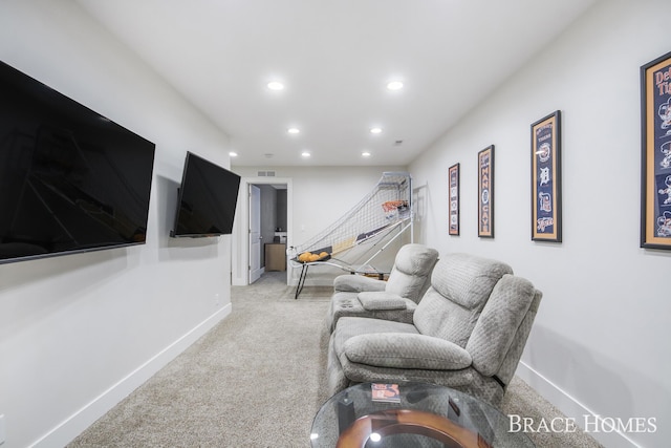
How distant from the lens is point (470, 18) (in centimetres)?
164

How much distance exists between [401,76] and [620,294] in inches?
76.7

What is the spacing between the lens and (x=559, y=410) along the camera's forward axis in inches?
69.1

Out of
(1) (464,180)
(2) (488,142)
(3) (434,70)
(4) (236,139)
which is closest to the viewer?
(3) (434,70)

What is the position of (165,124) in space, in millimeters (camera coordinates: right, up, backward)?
(-1417, 828, -2387)

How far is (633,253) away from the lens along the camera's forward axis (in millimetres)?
1354

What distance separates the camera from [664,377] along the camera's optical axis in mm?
1222

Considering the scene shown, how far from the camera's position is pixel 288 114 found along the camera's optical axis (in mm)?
3049

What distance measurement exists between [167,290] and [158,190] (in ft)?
2.71

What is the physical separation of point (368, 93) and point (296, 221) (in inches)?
133

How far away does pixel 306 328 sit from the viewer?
10.6 feet

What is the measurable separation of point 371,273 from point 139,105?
3421mm

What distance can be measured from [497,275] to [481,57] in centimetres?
154

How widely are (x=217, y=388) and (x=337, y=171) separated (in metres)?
4.26

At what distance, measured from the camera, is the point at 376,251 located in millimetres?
5605

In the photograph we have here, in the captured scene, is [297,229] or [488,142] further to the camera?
[297,229]

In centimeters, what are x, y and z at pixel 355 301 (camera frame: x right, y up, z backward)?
(18, -68, -251)

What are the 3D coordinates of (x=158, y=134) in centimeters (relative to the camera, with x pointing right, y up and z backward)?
(-142, 72, -231)

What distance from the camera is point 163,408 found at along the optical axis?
5.90 ft

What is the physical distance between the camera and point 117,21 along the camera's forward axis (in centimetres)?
170

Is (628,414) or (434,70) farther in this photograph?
(434,70)

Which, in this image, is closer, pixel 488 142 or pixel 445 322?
pixel 445 322

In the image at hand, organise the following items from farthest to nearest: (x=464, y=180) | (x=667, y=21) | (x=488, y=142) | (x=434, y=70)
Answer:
(x=464, y=180) > (x=488, y=142) > (x=434, y=70) > (x=667, y=21)
